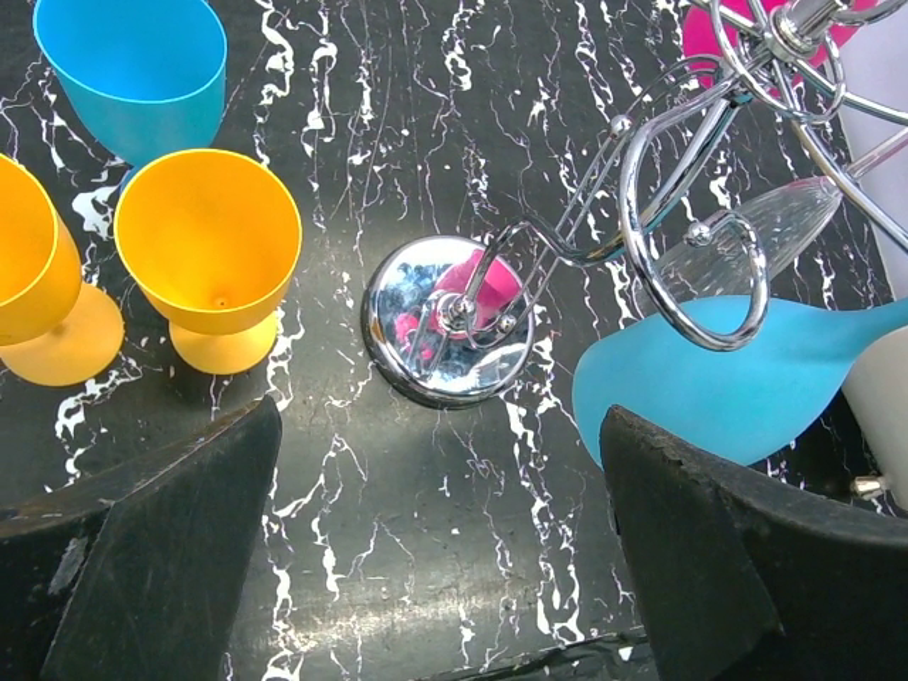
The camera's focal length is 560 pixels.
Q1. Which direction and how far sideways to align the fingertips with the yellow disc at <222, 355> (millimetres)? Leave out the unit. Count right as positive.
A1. -159

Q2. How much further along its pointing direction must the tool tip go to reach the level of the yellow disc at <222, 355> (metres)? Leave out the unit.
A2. 0.17

